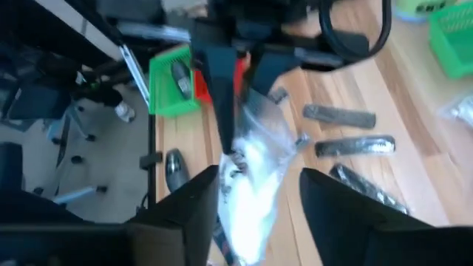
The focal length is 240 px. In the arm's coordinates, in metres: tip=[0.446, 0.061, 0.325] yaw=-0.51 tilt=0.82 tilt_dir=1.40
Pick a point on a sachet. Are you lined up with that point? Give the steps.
Sachet: at (254, 173)
Going straight down, the gripper lands at: (275, 188)
Gap right in the picture ~ -0.012 m
Gap up in the picture ~ 0.009 m
Picture right, in the arm's axes = (cos(yaw), sin(yaw)) = (cos(-0.51), sin(-0.51)) = (0.873, -0.488)
Picture up, in the arm's axes = (-sin(yaw), cos(yaw)) = (0.488, 0.873)
Move = gap right * picture right + gap up * picture up = -0.012 * (0.873, -0.488) + 0.009 * (0.488, 0.873) = (-0.006, 0.014) m
Goal = tip + move = (0.446, 0.061) + (-0.006, 0.014) = (0.440, 0.075) m
Length of the move = sqrt((-0.006)**2 + 0.014**2) = 0.015 m
Lined up (within 0.02 m)? 0.015 < 0.02, so yes
